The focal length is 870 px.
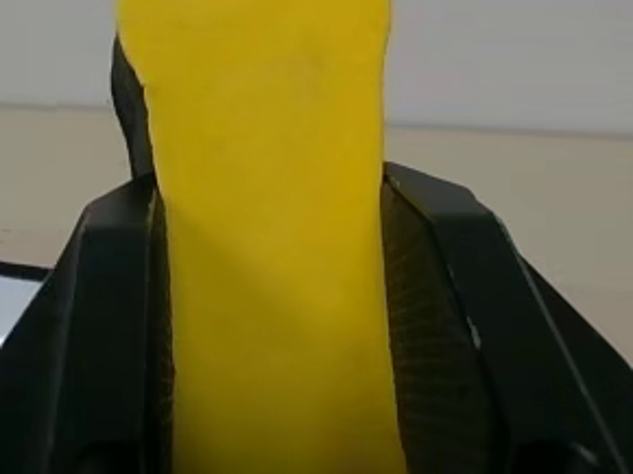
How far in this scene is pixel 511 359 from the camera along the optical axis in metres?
0.07

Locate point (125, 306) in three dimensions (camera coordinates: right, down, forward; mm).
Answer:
(-15, 6, 69)

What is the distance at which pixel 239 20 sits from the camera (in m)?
0.10

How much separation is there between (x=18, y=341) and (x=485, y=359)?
3.6cm

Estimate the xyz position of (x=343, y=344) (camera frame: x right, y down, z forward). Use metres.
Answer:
(0.002, 0.011, 0.091)

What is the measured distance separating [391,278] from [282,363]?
14 mm

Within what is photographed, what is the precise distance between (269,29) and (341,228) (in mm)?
23

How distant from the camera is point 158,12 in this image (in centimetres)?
9.4

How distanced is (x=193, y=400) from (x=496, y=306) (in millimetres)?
32

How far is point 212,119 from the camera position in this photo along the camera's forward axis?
0.09 m

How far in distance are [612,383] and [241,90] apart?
4.6cm

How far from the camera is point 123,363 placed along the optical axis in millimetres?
66

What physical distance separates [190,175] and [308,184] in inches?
0.49

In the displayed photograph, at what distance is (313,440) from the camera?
8.9cm

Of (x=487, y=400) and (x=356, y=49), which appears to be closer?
(x=487, y=400)

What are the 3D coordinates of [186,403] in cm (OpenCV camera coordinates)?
(-1.3, 1.6, 8.7)

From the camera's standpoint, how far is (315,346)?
0.09 metres

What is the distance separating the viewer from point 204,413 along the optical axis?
87 mm

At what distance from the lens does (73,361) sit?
6.6cm

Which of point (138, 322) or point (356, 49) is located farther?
point (356, 49)
